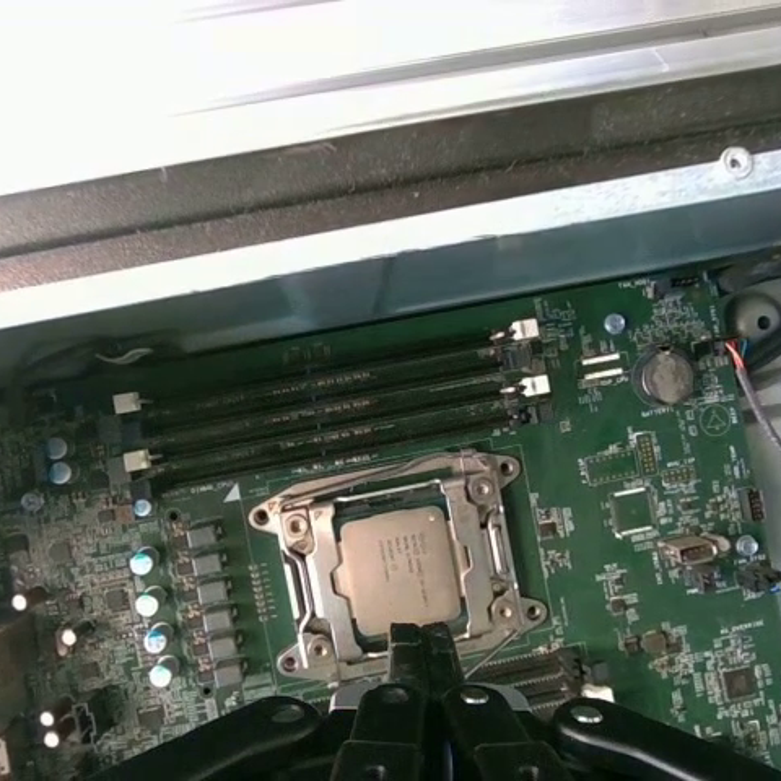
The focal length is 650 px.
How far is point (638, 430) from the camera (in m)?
0.247
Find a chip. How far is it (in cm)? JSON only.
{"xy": [399, 563], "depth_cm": 23.3}
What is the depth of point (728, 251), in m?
0.232
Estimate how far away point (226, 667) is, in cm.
23.1
